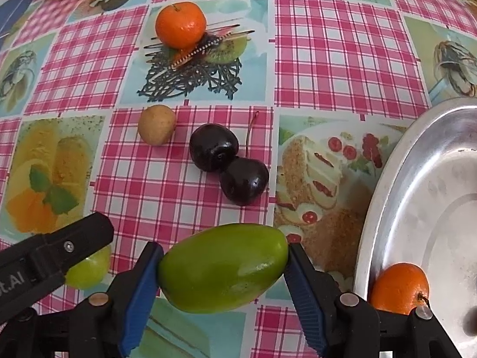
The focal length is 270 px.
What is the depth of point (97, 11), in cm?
24.3
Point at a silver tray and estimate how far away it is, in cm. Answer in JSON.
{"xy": [436, 213], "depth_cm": 13.3}
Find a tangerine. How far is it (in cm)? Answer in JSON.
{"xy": [400, 288], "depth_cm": 10.5}
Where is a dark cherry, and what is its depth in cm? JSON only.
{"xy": [214, 146], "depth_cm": 15.0}
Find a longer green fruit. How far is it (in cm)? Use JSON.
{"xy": [221, 268], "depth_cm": 9.7}
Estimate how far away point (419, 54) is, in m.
0.165
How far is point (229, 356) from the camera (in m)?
0.134
